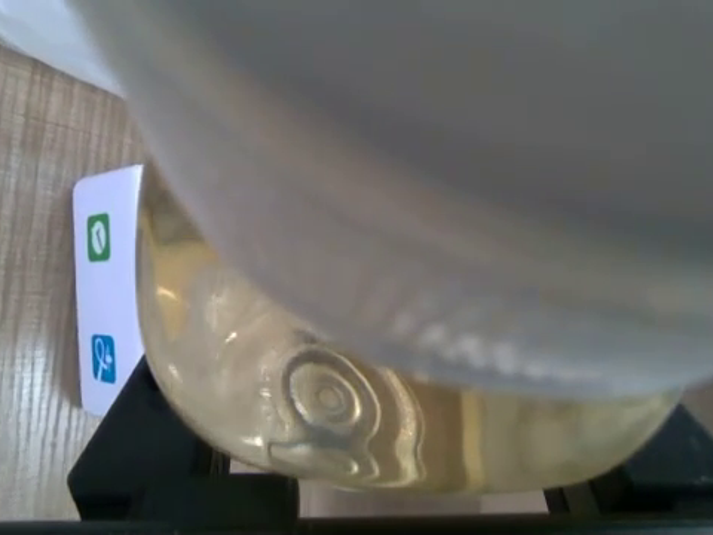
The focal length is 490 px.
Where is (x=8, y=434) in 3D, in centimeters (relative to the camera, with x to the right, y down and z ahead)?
(-13.0, 6.3, 17.2)

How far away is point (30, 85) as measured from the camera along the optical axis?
181 mm

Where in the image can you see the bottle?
(446, 311)

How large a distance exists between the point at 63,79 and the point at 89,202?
0.056 meters

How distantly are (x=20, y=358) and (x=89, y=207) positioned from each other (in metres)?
0.064

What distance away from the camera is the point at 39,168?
18.3cm

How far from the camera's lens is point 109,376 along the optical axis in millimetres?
174

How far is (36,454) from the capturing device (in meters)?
0.179

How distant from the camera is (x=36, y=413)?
18.0 centimetres

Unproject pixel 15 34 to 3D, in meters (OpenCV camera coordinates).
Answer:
(-0.119, -0.081, 0.160)

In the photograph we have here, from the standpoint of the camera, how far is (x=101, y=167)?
0.200m

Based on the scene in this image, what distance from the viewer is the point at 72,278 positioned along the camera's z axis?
19.1 centimetres

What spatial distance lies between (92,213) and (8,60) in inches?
2.63

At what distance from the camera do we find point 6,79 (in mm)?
174
